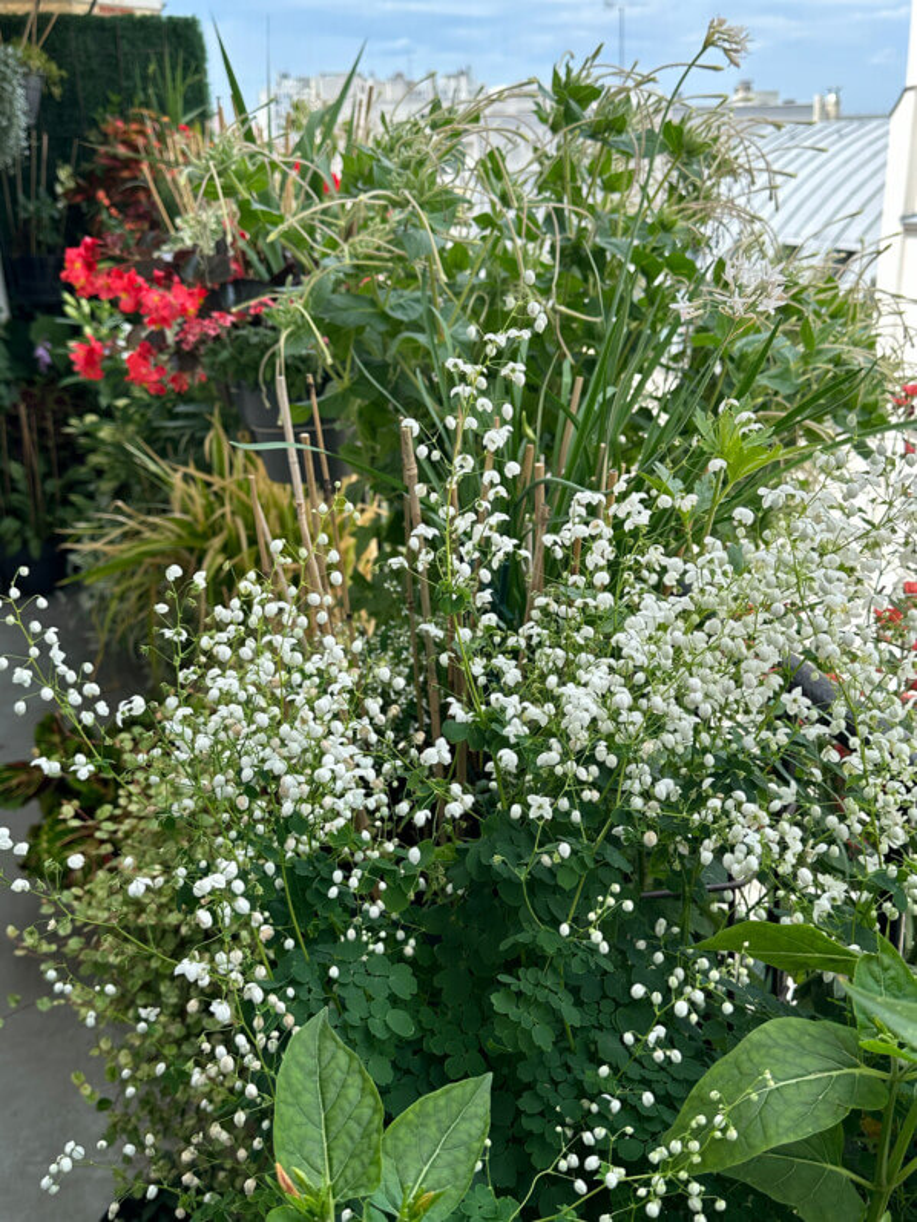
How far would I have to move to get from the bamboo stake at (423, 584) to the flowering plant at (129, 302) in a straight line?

1.03 m

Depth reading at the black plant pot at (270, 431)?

2.00 m

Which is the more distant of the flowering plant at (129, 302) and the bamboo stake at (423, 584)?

the flowering plant

